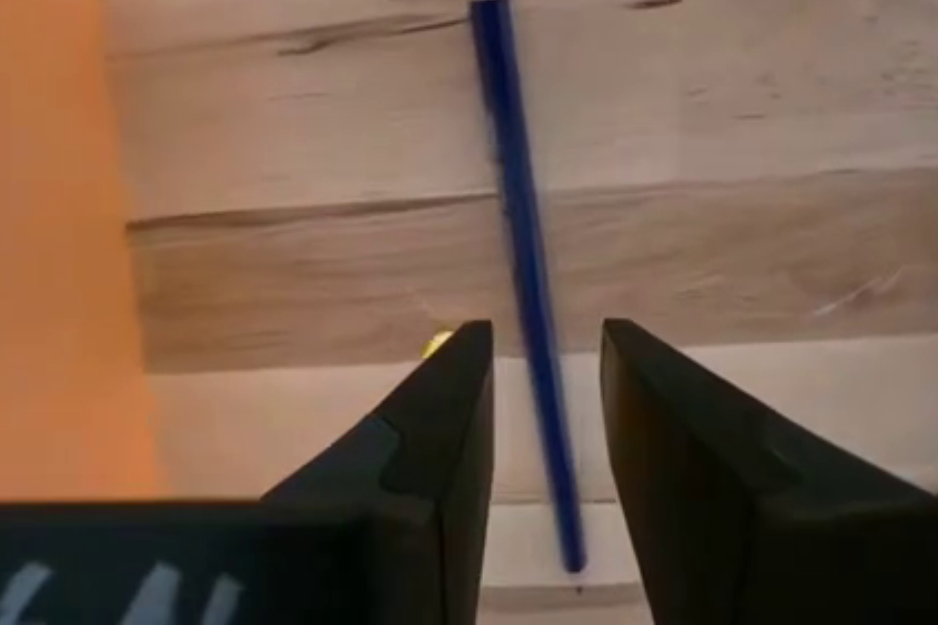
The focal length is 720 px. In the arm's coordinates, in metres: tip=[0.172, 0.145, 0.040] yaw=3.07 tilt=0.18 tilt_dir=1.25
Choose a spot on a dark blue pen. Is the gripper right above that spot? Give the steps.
Dark blue pen: at (519, 225)
Going straight down, the gripper lands at: (549, 187)
Error right in the image ≈ -0.005 m
Error up in the image ≈ -0.008 m
Image right, in the arm's axes = (cos(yaw), sin(yaw)) = (cos(3.07), sin(3.07)) = (-0.997, 0.072)
Image up, in the arm's axes = (-sin(yaw), cos(yaw)) = (-0.072, -0.997)
Move = error right * image right + error up * image up = -0.005 * (-0.997, 0.072) + (-0.008) * (-0.072, -0.997) = (0.006, 0.008) m
Target = tip + move = (0.172, 0.145) + (0.006, 0.008) = (0.178, 0.153) m
Distance to move = sqrt(0.006^2 + 0.008^2) = 0.010 m
Lined up (within 0.02 m)? 0.010 < 0.02, so yes
